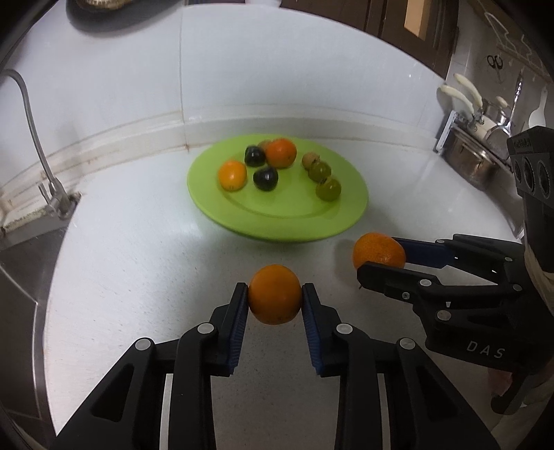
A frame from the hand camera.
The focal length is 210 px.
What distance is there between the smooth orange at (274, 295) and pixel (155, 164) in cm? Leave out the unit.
28.2

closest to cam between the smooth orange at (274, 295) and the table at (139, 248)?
smooth orange

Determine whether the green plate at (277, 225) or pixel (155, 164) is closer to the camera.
green plate at (277, 225)

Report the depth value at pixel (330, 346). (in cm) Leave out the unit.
7.1

